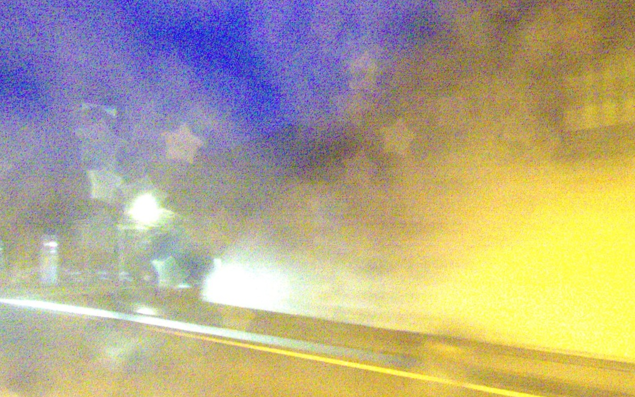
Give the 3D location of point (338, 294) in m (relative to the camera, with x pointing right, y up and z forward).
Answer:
(0.40, -1.68, 9.51)

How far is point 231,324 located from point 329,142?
16.4ft

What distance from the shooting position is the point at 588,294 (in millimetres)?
6099

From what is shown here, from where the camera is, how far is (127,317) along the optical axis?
1095 cm

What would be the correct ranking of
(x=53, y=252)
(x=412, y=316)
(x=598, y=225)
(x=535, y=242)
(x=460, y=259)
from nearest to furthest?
(x=598, y=225)
(x=535, y=242)
(x=460, y=259)
(x=412, y=316)
(x=53, y=252)

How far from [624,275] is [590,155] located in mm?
1468

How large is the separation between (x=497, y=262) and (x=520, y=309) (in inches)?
27.8

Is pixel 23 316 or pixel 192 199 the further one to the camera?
pixel 192 199

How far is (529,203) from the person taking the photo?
689 cm

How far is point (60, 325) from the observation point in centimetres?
1071

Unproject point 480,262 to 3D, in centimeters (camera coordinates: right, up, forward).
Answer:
(232, -88, 739)

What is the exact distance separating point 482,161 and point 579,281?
212cm

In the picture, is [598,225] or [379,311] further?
[379,311]

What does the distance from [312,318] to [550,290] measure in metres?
4.59

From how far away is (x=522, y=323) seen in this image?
21.8 ft

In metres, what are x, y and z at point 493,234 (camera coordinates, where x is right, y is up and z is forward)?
(2.47, -0.48, 7.30)

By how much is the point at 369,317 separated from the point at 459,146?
10.2 ft

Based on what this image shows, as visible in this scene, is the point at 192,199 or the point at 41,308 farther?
the point at 192,199

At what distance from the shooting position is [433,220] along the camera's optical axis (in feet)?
26.7

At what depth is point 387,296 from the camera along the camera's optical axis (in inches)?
338

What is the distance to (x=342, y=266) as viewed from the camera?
9603 millimetres

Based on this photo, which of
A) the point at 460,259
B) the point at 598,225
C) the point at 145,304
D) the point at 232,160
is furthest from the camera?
the point at 232,160

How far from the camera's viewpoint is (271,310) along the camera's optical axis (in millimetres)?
11013
